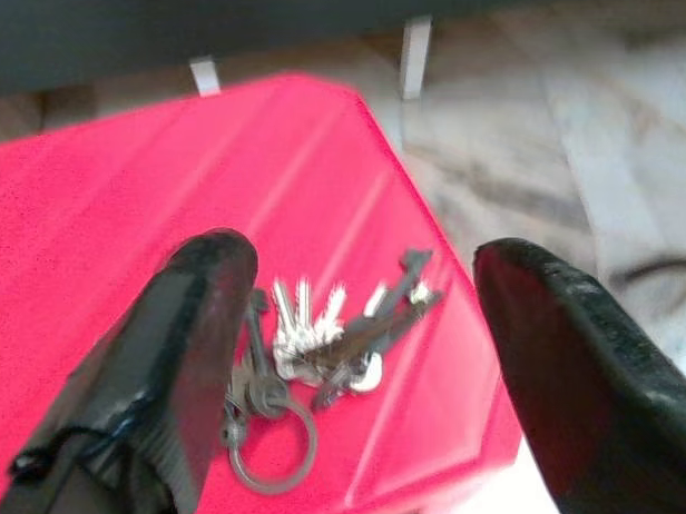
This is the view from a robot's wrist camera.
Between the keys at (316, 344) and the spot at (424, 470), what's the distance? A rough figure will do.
68 mm
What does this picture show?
A bunch of keys on a metal ring lies on a bright pinkish-red surface between two dark gripper fingers, with a marbled, pale surface in the background.
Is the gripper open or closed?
It is open.
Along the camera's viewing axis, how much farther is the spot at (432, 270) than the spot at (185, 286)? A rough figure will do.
163 mm
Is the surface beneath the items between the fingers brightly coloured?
Yes, that surface is brightly coloured.
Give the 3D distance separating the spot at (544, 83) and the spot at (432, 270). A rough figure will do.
893 mm
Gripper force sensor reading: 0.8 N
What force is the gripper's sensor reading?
The gripper's force sensor reads 0.8 N.
